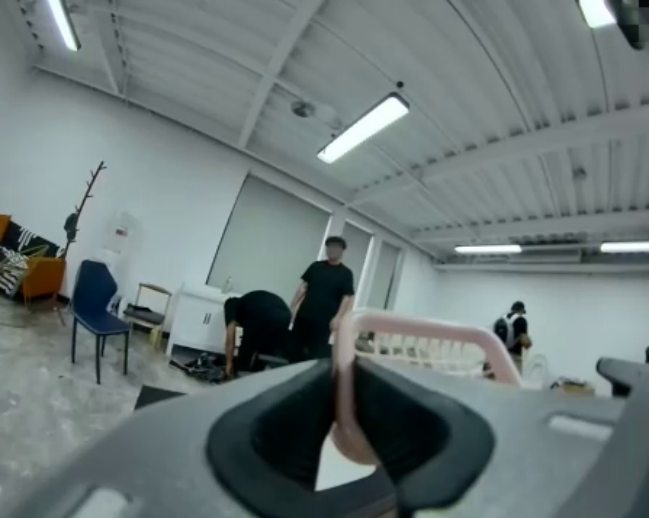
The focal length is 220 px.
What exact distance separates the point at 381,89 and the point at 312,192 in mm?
2171

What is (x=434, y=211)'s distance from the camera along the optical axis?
10.985 ft

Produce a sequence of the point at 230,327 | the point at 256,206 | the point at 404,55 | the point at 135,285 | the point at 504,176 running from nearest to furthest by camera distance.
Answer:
the point at 404,55, the point at 230,327, the point at 504,176, the point at 135,285, the point at 256,206

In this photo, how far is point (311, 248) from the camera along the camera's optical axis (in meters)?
3.64

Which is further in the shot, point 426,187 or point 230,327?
point 426,187

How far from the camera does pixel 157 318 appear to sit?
1.92 m

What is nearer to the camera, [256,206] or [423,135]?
[423,135]

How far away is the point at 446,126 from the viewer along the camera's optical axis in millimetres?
1680

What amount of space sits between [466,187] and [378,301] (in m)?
2.81

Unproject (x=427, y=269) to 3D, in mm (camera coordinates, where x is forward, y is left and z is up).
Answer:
(5019, -2511, -257)

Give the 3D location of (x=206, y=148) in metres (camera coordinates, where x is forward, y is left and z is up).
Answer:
(2.680, 1.660, 1.535)

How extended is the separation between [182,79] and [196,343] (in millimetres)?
2972

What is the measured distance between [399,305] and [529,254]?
2779 millimetres

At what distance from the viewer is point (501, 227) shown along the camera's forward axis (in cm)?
282.8

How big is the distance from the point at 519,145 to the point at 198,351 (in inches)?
157.99

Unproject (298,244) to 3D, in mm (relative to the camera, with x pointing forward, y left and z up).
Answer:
(3518, 422, 234)

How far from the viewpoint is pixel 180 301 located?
211.8 centimetres

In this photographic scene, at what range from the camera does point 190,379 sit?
70.14 inches

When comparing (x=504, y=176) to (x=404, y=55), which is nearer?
(x=404, y=55)

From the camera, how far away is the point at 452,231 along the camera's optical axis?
3621mm

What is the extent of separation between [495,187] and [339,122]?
2082 millimetres

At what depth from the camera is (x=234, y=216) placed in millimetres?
2996

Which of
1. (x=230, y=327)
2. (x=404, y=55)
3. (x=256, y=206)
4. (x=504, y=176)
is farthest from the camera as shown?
(x=256, y=206)
